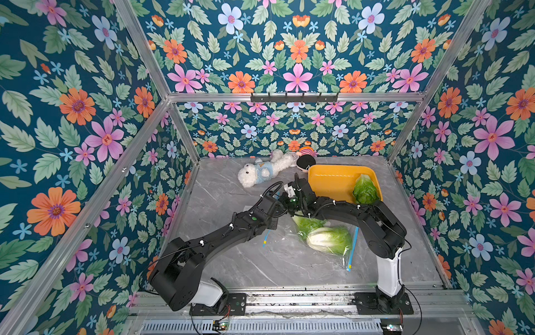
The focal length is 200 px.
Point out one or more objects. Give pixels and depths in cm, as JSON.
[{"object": "clear zipper bag blue seal", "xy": [336, 239], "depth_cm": 82.3}, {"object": "white plush bunny blue shirt", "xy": [249, 175], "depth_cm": 104.5}, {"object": "yellow plastic tray", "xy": [335, 181], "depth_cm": 110.8}, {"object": "black striped plush toy", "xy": [306, 158], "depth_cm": 113.4}, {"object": "aluminium mounting rail", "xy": [303, 298], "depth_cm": 76.7}]
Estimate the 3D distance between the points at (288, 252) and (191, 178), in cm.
71.7
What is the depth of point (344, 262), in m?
0.804
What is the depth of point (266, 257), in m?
0.864
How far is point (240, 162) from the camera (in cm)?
121.6
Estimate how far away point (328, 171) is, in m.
1.114
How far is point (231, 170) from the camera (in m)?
1.174
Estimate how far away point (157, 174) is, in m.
0.917
